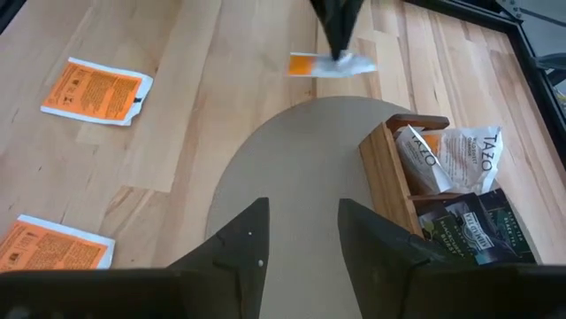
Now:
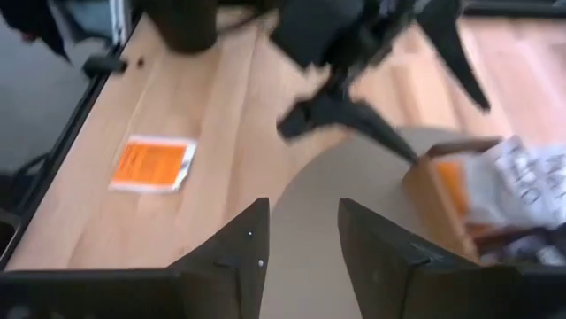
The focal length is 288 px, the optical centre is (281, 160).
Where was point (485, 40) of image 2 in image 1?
[441, 34]
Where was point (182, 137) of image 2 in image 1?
[135, 71]
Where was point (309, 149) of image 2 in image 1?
[274, 104]
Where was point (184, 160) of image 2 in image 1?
[137, 95]
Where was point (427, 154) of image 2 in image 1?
[386, 124]
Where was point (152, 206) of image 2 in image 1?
[96, 138]
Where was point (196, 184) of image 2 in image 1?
[150, 122]
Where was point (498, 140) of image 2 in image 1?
[447, 123]
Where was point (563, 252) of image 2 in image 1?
[482, 215]
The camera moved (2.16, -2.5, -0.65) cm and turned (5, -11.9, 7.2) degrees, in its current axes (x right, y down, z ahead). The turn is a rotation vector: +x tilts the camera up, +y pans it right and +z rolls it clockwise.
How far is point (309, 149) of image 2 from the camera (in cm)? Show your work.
Same point in image 1: (274, 104)
Lens distortion: small
Corrected for the turn = (274, 104) rotated by (-5, 11.9, -7.2) degrees = (329, 127)
Parallax in y = 127 - 149 = -22 px
Pixels from centre = 127 - 160 = -33 px
Depth = (focal length * move down - pixels from centre * move ahead) / parallax = (288 * (-2.5) - (-33) * (-0.65)) / (-22) = (-720 - 21.45) / (-22) = -741.45 / (-22) = 33.7 cm
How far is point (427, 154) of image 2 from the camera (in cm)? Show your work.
Same point in image 1: (386, 124)
Lens distortion: small
Corrected for the turn = (386, 124) rotated by (-5, 11.9, -7.2) degrees = (454, 129)
Parallax in x = 454 - 427 = 27 px
Pixels from centre = 454 - 281 = 173 px
Depth = (focal length * move right - pixels from centre * move ahead) / parallax = (288 * 2.16 - 173 * (-0.65)) / 27 = (622.08 - (-112.45)) / 27 = 734.53 / 27 = 27.2 cm
